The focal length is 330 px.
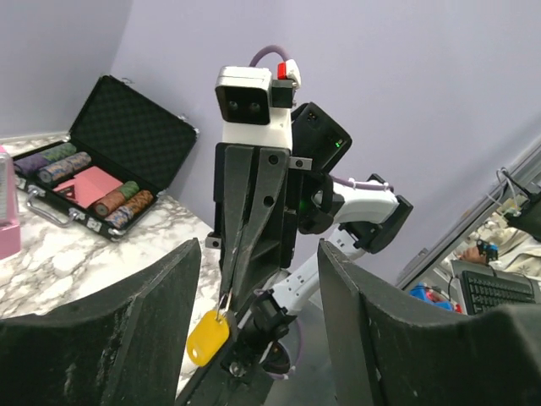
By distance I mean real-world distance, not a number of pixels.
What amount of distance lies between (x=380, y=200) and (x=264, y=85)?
1.123 feet

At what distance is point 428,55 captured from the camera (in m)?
0.717

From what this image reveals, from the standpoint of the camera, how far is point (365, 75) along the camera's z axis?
769 mm

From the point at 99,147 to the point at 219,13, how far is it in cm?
47.6

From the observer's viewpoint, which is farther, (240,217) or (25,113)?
(25,113)

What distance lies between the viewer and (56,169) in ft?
2.506

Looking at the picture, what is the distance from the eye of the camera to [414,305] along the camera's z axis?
7.9cm

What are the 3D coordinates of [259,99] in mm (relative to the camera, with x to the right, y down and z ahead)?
(-10, -82, 251)

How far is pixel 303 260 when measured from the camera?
97.8 centimetres

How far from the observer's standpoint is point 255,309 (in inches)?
26.43

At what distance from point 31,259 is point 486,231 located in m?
1.817

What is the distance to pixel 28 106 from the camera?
819mm

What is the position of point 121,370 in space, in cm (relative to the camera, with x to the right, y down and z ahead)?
(-3.4, 3.7, 7.3)

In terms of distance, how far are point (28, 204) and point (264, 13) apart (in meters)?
0.687

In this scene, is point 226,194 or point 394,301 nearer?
point 394,301

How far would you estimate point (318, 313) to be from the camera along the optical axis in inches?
37.15

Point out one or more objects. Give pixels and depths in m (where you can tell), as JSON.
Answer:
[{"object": "thin wire ring", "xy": [225, 298]}, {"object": "bright yellow tag", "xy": [207, 337], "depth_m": 0.213}]

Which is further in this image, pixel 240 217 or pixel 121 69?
pixel 121 69
